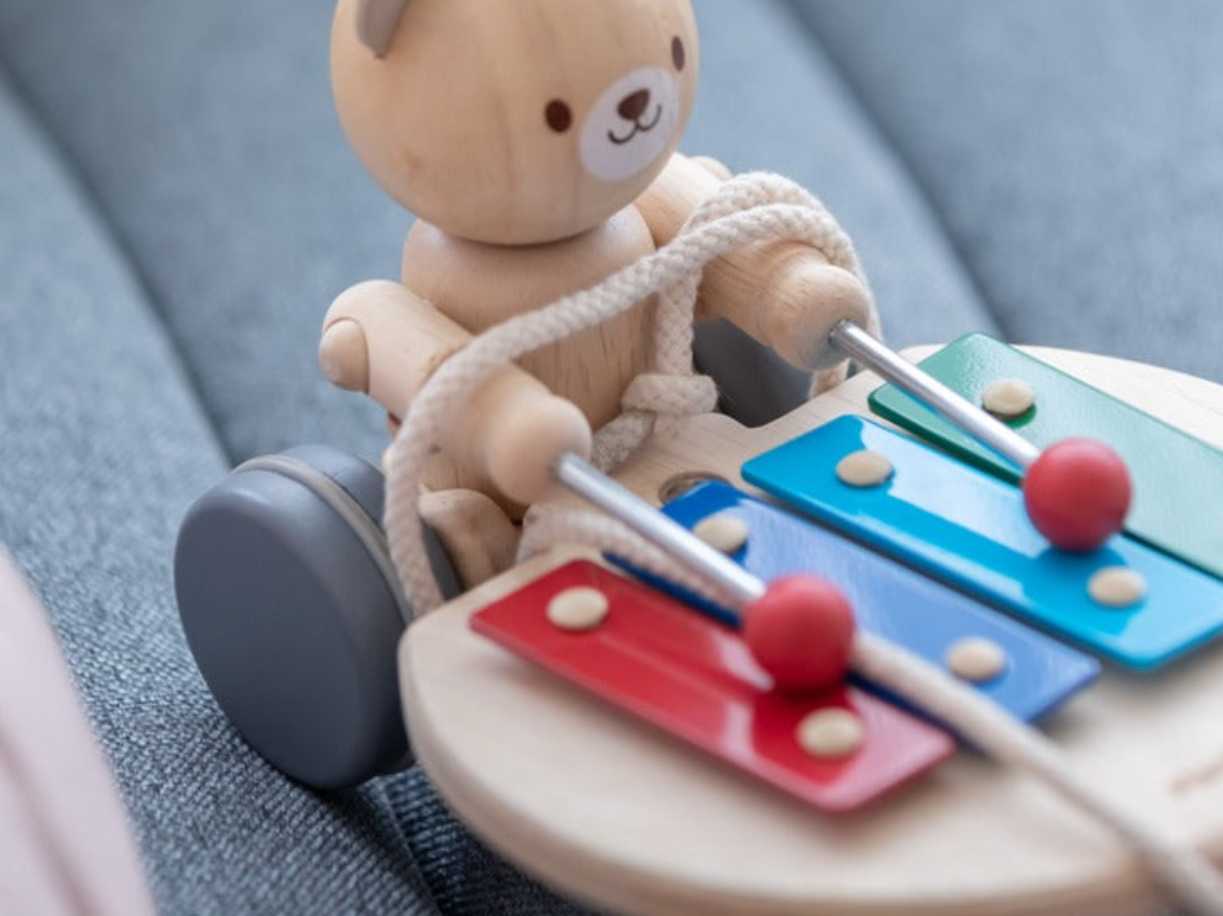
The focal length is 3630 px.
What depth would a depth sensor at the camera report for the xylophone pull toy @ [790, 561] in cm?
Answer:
59.6 cm
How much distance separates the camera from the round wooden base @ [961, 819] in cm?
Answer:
54.9 cm
